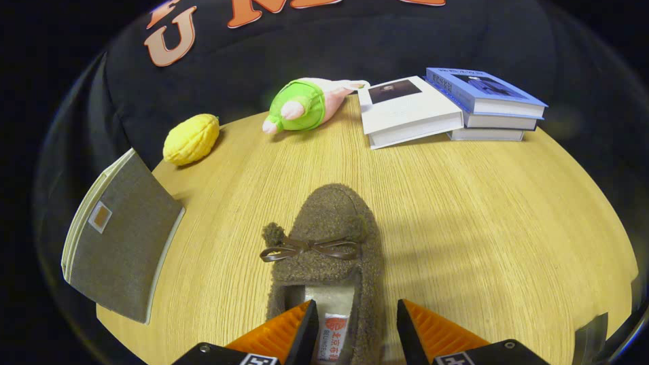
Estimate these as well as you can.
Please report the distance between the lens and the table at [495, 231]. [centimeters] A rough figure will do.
Looks like 19 centimeters.
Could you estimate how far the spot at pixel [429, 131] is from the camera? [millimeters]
It's about 324 millimeters away.
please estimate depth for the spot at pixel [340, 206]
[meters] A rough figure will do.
Estimated at 0.20 meters.
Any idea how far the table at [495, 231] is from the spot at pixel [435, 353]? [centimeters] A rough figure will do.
Looks like 19 centimeters.
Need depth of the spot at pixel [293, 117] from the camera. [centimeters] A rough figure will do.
Maybe 38 centimeters.
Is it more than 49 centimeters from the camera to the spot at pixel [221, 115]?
yes
